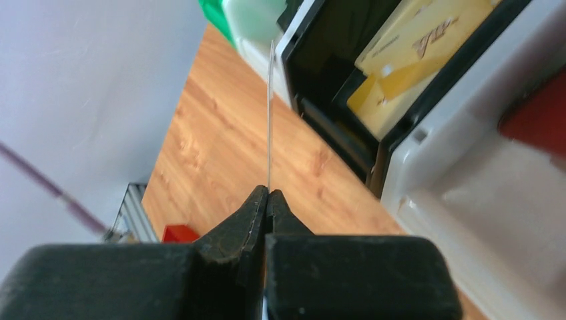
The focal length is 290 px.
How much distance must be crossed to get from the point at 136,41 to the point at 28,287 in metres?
0.523

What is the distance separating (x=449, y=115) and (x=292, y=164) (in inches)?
7.23

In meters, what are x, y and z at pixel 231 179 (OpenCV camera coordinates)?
(-0.064, 0.028, 0.377)

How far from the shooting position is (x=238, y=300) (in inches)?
2.21

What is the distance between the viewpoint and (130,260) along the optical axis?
32 millimetres

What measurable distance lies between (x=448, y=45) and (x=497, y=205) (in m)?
0.114

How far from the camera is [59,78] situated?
0.433 meters

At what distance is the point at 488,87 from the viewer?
5.43 inches

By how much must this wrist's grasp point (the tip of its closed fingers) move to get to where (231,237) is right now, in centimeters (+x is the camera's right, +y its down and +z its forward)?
(-0.8, 0.4, -6.8)

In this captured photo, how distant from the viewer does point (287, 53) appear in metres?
0.222

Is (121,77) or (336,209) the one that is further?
(121,77)

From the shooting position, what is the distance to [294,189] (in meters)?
0.303

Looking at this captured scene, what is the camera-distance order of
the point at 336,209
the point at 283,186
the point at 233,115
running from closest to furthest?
the point at 336,209, the point at 283,186, the point at 233,115

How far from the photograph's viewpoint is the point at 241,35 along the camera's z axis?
31.5 centimetres

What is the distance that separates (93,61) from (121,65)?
1.57 inches

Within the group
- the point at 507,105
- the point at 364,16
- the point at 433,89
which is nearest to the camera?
the point at 433,89

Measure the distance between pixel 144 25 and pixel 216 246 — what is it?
0.496m

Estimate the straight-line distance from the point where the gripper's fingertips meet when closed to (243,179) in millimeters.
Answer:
215

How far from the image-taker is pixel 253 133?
0.358 metres

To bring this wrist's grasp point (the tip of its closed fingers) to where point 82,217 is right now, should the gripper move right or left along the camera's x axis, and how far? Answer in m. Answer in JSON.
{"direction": "left", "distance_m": 0.153}

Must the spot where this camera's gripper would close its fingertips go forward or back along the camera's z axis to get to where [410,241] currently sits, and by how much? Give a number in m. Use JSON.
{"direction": "back", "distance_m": 0.114}

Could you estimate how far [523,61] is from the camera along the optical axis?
13.8 cm

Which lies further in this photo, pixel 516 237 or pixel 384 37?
pixel 384 37

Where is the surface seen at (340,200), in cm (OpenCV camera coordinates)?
(5.6, 3.9, 26.5)

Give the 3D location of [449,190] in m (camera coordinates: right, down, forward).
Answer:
(0.120, 0.023, 0.201)

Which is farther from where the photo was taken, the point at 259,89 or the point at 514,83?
the point at 259,89

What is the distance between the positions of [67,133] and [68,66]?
0.377ft
